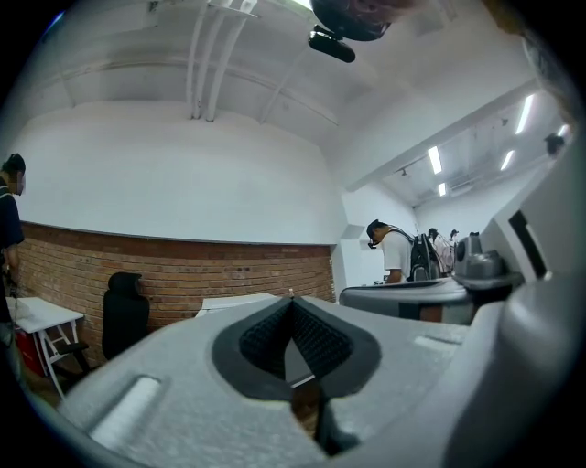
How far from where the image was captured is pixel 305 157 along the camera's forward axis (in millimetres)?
1794

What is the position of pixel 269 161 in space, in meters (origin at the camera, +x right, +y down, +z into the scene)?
(-0.270, -0.823, 1.450)

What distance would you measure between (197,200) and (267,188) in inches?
26.31

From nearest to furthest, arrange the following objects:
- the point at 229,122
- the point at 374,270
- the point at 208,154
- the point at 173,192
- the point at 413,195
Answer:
the point at 173,192 → the point at 208,154 → the point at 229,122 → the point at 374,270 → the point at 413,195

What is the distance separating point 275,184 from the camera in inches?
55.51

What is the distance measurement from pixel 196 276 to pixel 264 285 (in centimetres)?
59.6

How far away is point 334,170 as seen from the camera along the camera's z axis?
1855 millimetres

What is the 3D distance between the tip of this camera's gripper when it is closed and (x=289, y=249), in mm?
1360

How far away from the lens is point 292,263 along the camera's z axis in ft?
4.726

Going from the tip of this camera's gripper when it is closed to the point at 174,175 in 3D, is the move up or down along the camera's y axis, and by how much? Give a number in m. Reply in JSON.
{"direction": "up", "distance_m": 0.538}

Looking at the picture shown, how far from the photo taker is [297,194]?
153.7cm

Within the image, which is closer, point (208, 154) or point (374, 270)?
point (208, 154)

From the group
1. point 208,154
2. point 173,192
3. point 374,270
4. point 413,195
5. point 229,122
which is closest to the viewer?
point 173,192

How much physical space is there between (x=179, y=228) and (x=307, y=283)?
4.325 feet

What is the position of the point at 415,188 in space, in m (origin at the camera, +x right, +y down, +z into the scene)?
(3.634, -1.344, 3.227)

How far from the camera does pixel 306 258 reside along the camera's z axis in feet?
5.073

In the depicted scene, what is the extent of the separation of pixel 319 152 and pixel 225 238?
6.354 ft

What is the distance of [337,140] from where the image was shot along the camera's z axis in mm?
1790

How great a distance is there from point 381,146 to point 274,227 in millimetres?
1530

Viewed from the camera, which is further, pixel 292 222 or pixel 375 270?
pixel 375 270

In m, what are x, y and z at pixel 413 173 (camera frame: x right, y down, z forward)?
(2.899, -1.466, 2.558)

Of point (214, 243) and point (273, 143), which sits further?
point (273, 143)

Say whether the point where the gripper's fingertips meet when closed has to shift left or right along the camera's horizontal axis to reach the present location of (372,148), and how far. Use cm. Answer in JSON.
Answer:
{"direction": "right", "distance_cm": 94.3}

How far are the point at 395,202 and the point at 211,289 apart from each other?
4.434 metres

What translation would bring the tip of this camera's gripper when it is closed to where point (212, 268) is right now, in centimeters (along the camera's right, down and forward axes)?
(-68.2, 23.8, 93.1)

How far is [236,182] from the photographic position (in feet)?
3.893

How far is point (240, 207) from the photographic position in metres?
1.156
